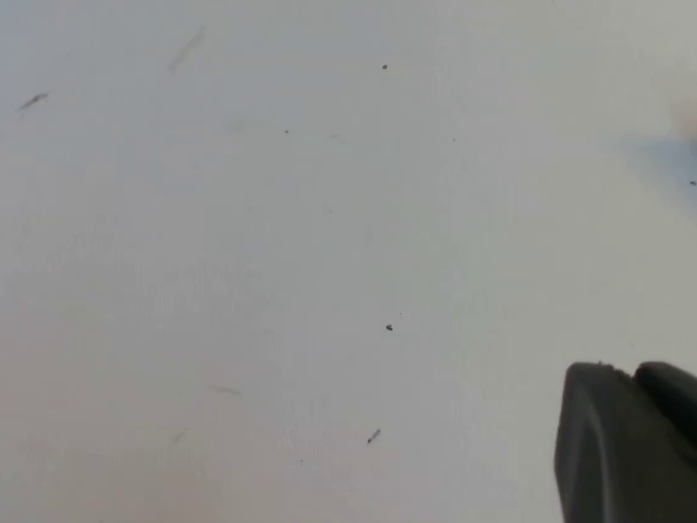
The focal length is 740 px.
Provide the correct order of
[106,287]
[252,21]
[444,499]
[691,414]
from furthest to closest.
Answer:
1. [252,21]
2. [106,287]
3. [444,499]
4. [691,414]

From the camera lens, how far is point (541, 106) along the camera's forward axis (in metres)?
0.421

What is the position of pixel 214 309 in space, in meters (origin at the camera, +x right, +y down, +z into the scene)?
(-0.062, 0.022, 0.341)

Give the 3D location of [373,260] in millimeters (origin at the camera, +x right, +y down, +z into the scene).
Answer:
(12, 0, 352)

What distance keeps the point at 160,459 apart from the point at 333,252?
12.7cm

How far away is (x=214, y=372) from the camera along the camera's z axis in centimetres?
31.4

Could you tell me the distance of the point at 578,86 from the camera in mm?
428

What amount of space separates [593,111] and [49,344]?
305mm

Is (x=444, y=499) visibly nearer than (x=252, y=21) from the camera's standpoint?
Yes

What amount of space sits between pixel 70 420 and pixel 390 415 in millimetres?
132

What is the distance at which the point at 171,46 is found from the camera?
0.506 m

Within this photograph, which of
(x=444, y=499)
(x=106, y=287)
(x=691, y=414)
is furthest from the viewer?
(x=106, y=287)

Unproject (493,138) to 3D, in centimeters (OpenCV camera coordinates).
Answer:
(7.9, -6.7, 40.6)

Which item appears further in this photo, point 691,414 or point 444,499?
point 444,499

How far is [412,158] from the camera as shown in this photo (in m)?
0.402

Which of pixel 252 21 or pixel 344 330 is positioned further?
pixel 252 21

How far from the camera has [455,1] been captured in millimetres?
507

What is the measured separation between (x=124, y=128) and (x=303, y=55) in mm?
124

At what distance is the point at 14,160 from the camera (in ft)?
1.428

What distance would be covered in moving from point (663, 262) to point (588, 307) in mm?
43

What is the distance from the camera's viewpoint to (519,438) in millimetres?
275

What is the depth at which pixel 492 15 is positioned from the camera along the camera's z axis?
49.0 centimetres

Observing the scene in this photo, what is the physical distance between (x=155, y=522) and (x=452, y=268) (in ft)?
0.545
